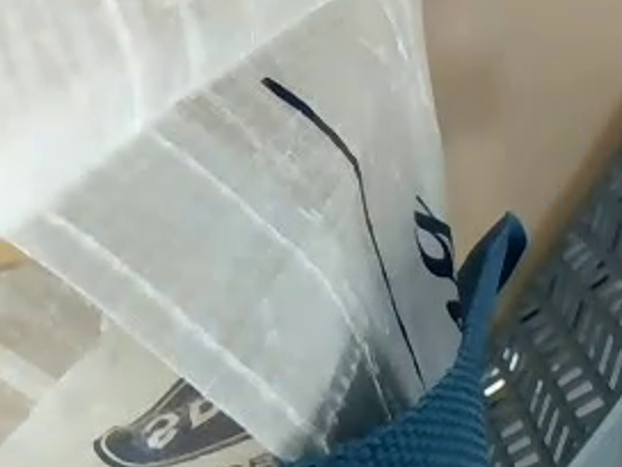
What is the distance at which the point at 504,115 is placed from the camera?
13.85 inches

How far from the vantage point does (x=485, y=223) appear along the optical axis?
36.7 cm

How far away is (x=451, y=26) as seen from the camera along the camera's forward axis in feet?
1.116

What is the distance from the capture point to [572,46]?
34.3 centimetres

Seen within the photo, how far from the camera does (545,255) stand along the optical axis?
37.1 cm

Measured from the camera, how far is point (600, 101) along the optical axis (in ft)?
1.150

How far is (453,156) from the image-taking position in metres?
0.358
